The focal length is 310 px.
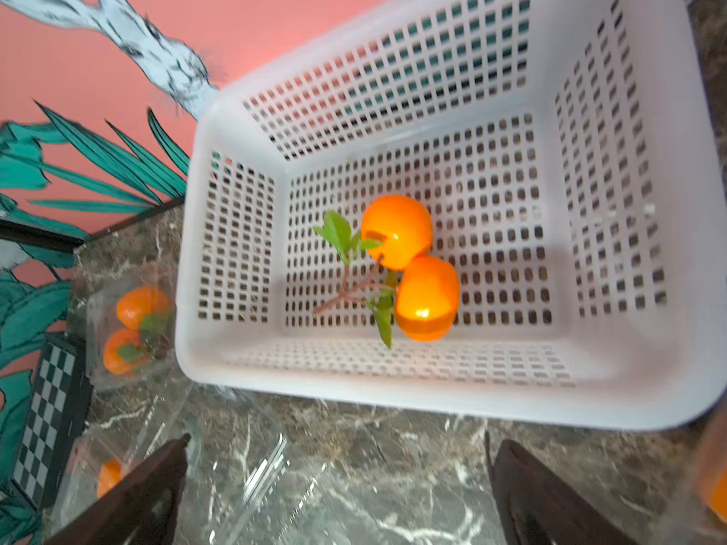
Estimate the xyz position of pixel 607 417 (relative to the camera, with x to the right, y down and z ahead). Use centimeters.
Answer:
(11.2, 6.3, 15.1)

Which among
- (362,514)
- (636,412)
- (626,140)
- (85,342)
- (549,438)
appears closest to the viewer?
(636,412)

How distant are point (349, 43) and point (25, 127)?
0.41 metres

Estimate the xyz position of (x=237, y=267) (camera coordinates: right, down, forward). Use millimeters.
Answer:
(-136, -4, 316)

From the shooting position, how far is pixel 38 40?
25.7 cm

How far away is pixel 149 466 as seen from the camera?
7.3cm

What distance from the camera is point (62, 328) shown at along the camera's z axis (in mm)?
581

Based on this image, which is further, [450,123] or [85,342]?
[85,342]

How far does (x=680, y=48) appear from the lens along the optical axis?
0.551 ft

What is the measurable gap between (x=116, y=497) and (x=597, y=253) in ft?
0.88

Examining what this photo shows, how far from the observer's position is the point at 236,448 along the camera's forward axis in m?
0.35

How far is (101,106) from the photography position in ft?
1.07

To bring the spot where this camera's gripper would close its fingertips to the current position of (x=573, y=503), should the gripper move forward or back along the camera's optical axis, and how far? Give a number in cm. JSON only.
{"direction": "back", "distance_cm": 2.3}

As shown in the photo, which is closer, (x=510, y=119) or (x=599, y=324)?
(x=599, y=324)

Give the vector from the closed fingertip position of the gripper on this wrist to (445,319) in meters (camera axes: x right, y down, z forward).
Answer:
(0.066, -0.021, 0.133)

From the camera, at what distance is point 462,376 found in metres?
0.19

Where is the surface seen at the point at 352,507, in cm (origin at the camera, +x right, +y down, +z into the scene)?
(-1.2, 20.8, 28.4)

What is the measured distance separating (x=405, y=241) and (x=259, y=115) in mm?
203

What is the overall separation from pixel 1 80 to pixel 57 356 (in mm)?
405

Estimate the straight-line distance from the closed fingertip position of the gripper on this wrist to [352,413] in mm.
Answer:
222

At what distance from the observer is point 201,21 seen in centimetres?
26.5

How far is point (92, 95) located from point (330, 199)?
27.9 centimetres

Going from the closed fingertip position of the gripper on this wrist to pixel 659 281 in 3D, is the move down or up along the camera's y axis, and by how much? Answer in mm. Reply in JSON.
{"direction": "up", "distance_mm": 49}

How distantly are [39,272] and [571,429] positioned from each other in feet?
2.89

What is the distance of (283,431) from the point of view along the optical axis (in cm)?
32.7

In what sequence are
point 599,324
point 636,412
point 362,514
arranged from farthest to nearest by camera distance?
point 362,514, point 599,324, point 636,412
